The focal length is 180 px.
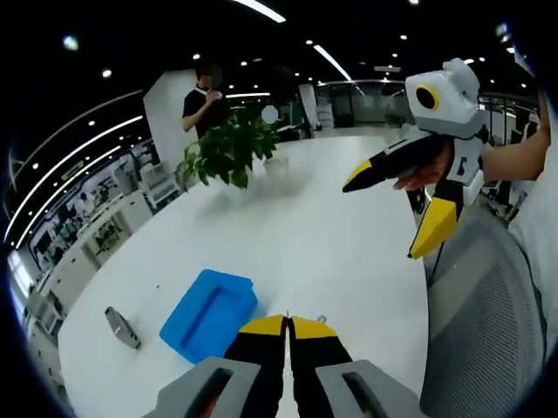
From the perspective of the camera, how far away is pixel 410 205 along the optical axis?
17.65 inches

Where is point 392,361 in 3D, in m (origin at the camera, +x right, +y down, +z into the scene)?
(0.144, 0.188, 0.174)

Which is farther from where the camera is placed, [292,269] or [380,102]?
[380,102]

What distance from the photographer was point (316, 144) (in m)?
1.307

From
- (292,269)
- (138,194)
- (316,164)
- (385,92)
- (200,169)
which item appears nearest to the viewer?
(292,269)

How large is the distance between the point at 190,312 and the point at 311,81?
6.105 meters

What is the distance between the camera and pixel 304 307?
28.7 cm

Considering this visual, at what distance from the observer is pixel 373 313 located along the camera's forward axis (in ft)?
0.814

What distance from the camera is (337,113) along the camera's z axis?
4794 mm

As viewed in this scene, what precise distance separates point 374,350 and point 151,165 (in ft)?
10.264

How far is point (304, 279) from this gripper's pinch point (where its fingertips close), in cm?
22.7

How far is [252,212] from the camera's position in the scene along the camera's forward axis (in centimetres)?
58.7

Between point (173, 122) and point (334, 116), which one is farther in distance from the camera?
point (334, 116)

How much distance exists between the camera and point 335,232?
1.399 feet

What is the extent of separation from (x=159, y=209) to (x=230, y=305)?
253.6 centimetres

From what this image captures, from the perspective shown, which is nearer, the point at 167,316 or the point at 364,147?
the point at 167,316

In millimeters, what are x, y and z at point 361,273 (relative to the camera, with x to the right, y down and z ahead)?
(134, 88, 317)

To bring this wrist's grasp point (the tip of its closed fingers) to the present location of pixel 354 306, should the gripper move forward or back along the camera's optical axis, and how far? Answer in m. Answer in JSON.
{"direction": "forward", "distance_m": 0.153}

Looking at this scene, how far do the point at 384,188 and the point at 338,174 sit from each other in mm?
219

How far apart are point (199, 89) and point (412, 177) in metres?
1.618

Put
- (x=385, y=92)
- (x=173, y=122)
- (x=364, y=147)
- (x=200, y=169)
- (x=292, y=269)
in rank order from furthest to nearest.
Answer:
1. (x=385, y=92)
2. (x=173, y=122)
3. (x=364, y=147)
4. (x=200, y=169)
5. (x=292, y=269)

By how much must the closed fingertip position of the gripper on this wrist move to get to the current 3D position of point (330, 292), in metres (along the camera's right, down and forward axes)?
(0.069, 0.056, 0.186)

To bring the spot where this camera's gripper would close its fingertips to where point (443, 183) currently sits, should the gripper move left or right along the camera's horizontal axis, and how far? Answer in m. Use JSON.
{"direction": "right", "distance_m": 0.114}

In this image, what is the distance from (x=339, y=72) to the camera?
3.911m

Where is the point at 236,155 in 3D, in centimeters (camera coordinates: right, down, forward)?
(-16.8, -22.8, 53.9)

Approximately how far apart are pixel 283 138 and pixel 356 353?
6.076 feet

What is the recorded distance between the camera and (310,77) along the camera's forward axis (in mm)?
4161
